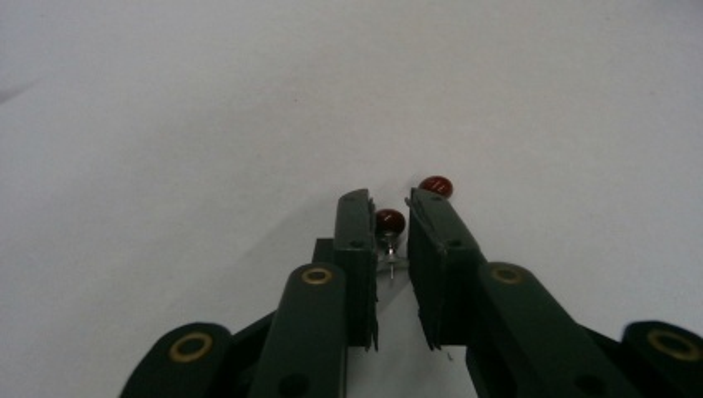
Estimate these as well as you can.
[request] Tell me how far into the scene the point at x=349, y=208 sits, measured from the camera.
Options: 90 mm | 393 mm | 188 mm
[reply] 90 mm
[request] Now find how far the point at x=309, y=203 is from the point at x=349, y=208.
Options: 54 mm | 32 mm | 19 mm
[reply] 32 mm
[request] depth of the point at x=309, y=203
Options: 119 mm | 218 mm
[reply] 119 mm
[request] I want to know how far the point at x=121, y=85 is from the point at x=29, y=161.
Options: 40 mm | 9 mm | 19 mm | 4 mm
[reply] 40 mm
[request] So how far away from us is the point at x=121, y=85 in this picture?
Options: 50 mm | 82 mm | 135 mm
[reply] 135 mm
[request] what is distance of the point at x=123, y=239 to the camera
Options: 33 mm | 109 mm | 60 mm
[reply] 109 mm
